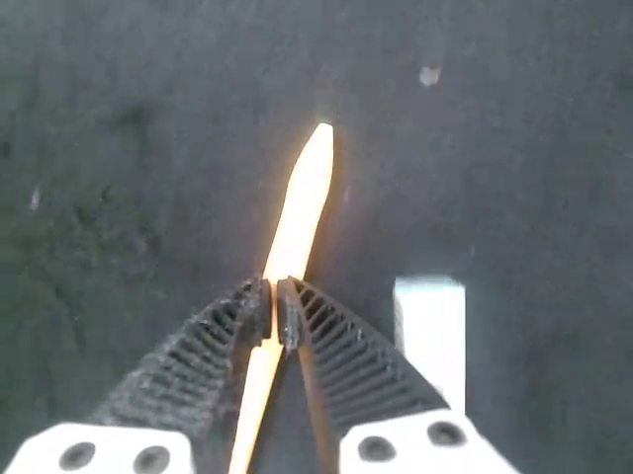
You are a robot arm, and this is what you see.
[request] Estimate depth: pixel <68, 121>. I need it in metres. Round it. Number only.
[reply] 0.13
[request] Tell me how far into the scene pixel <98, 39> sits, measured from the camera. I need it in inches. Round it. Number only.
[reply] 5
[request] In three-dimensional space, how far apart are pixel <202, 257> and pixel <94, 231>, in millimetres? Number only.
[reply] 32
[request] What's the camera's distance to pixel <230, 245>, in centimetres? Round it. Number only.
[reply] 13
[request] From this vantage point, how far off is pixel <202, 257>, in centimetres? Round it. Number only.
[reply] 13
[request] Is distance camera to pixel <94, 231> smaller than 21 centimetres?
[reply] Yes
